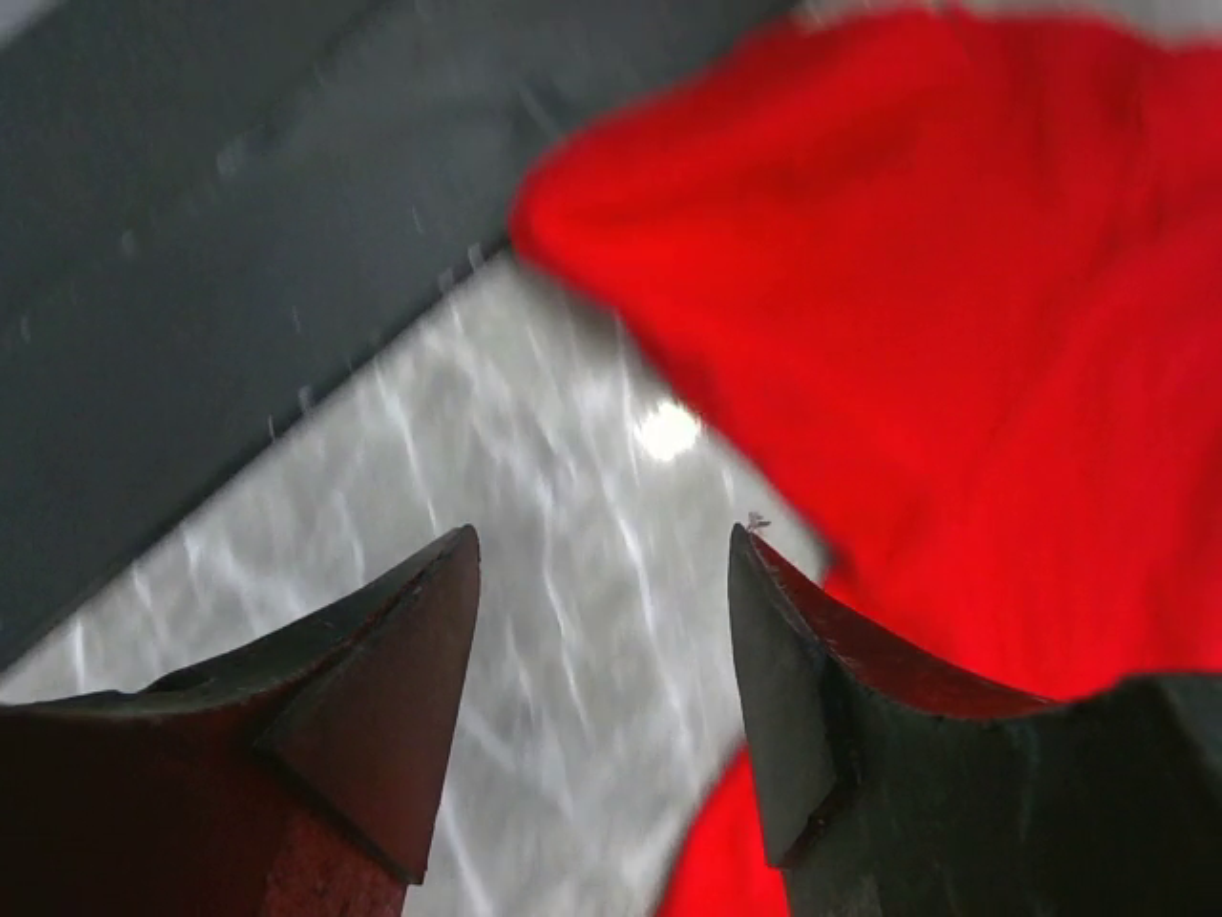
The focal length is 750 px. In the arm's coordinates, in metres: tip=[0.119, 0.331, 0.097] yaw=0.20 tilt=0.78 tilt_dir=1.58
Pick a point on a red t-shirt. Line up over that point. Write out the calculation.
Red t-shirt: pixel (955, 308)
Spot straight below the gripper: (561, 483)
Gap right in the picture: about 0.127 m
Gap up in the picture: about 0.055 m
Picture right, in the arm's axes = (cos(yaw), sin(yaw)) = (cos(0.20), sin(0.20)) = (0.980, 0.199)
Picture up, in the arm's axes = (-sin(yaw), cos(yaw)) = (-0.199, 0.980)
Move = gap right * picture right + gap up * picture up = 0.127 * (0.980, 0.199) + 0.055 * (-0.199, 0.980) = (0.114, 0.079) m
New position = tip + move = (0.119, 0.331) + (0.114, 0.079) = (0.233, 0.410) m
Distance to move = sqrt(0.114^2 + 0.079^2) = 0.139 m
Lined up before moving (within 0.02 m)? 0.139 >= 0.02, so no
